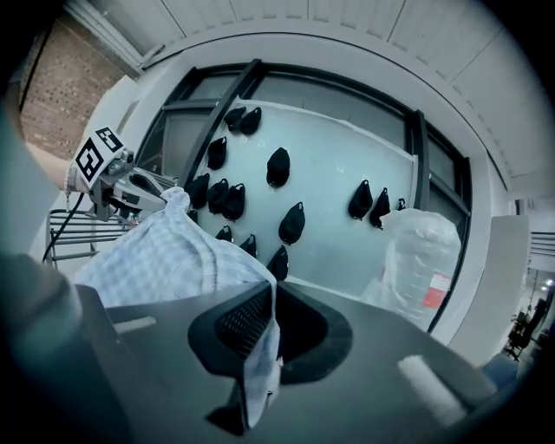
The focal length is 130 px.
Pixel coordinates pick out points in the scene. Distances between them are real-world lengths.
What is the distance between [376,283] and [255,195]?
78.7cm

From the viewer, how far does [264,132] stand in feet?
2.889

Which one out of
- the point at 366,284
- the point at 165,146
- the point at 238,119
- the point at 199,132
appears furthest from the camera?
the point at 165,146

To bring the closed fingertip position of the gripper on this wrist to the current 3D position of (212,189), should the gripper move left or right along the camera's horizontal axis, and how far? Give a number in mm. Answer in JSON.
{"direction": "left", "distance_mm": 396}

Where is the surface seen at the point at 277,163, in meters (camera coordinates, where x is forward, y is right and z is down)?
(0.750, 0.019, -0.315)

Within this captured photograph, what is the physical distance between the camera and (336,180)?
80.4cm

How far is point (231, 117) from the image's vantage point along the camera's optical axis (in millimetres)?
820

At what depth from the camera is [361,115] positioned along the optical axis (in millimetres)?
865

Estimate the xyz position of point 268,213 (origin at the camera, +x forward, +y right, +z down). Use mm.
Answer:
(847, -35, -17)

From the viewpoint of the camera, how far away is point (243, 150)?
2.926 ft

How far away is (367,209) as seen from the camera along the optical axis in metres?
0.706

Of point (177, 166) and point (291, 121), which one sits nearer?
point (291, 121)

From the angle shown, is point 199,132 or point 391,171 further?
point 199,132

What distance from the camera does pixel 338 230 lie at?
78.9 centimetres

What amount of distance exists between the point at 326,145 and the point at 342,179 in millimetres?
273

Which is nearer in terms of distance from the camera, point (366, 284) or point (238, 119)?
point (366, 284)

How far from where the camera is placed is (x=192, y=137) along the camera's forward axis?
104.2cm

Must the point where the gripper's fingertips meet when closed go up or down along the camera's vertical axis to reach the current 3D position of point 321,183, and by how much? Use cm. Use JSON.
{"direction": "up", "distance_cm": 26.8}

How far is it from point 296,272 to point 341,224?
42.8 cm

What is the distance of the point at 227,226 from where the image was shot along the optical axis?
0.860m

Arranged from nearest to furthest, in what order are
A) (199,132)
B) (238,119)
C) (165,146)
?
(238,119), (199,132), (165,146)

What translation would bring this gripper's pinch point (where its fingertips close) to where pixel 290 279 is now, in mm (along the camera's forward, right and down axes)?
(691, 118, 357)

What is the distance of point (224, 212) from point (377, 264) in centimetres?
110.4

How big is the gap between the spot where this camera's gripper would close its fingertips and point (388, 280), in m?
0.428

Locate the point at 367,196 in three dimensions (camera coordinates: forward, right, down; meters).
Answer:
(0.714, 0.581, -0.124)

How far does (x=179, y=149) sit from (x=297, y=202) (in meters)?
1.327

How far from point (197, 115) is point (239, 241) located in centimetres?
126.4
